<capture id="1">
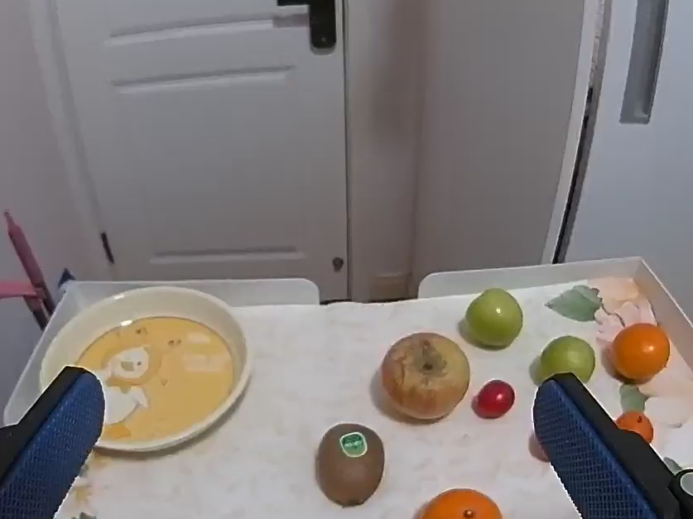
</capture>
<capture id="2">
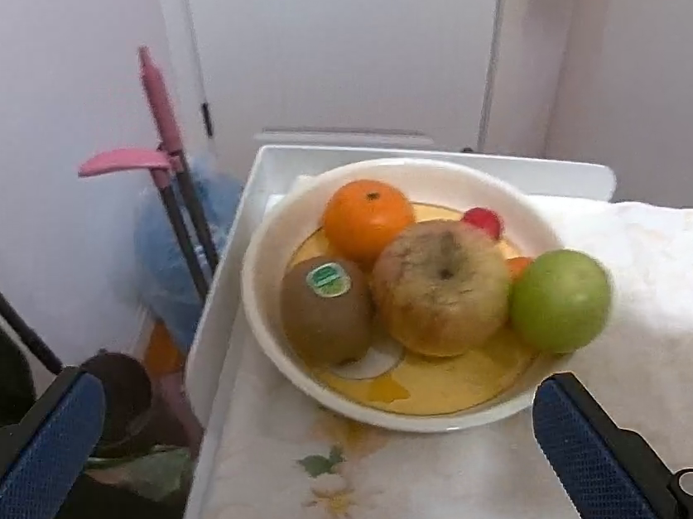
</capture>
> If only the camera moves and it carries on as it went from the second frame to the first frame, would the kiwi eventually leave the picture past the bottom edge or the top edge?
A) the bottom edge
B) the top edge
A) the bottom edge
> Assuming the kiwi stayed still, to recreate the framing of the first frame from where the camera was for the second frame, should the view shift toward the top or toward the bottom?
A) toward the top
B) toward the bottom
A) toward the top
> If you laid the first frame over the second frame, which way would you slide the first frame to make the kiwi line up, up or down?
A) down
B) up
B) up
